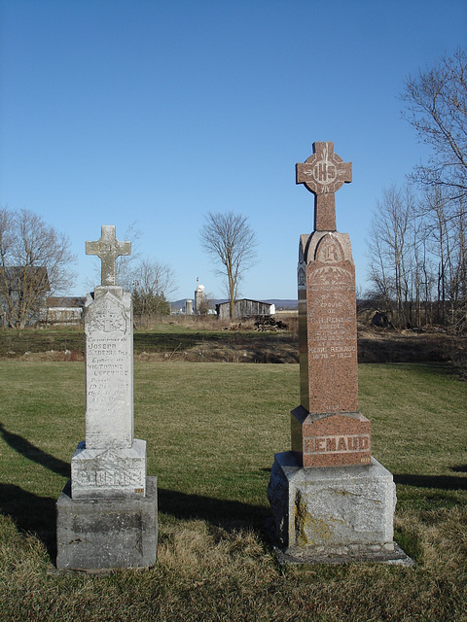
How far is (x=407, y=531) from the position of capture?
176 inches

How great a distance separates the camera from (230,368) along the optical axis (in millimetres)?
20234

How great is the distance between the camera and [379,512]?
4.02 m

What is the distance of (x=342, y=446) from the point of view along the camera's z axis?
4.22 meters

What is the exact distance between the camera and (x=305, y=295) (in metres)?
4.36

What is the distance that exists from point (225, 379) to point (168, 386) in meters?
2.13

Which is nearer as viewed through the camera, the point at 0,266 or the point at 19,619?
the point at 19,619

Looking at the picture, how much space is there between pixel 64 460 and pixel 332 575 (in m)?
6.11

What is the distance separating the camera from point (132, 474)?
424 cm

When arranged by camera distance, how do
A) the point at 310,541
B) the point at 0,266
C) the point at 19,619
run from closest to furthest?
the point at 19,619, the point at 310,541, the point at 0,266

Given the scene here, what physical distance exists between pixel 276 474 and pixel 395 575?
1199 mm

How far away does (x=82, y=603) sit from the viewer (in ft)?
11.2

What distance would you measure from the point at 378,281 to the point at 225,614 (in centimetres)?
4174

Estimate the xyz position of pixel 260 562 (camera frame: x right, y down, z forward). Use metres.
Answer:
(0.21, 1.93, 3.92)

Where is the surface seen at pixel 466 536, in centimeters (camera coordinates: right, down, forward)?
(197, 191, 430)

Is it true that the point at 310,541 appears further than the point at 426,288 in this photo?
No

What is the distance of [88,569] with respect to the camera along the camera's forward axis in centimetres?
396

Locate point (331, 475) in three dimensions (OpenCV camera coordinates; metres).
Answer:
(0.78, 1.32, 4.08)

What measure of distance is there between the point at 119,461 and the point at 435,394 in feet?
47.9

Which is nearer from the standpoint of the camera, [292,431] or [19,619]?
[19,619]

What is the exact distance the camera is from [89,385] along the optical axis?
4.31 meters

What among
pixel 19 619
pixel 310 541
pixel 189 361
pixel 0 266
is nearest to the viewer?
pixel 19 619

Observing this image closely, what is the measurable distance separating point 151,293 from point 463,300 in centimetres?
3112
